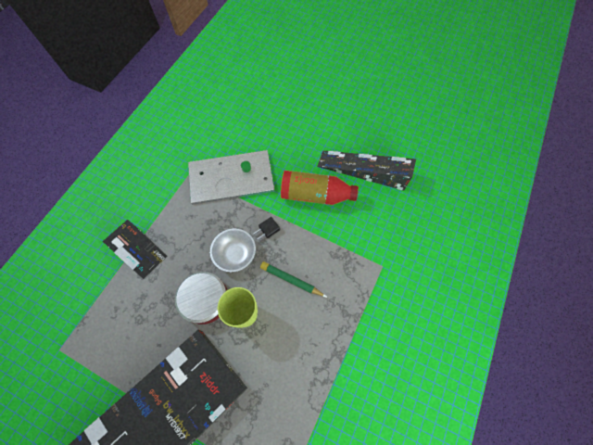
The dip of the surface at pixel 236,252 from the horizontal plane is 0 degrees.
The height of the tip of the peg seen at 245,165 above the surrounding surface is 0.5 inches.
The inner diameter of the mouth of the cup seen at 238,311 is 2.1 inches.
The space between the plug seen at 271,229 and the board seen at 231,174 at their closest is 2.3 inches.
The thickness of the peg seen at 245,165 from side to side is 0.8 inches.
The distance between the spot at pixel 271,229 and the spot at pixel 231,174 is 5.9 inches.
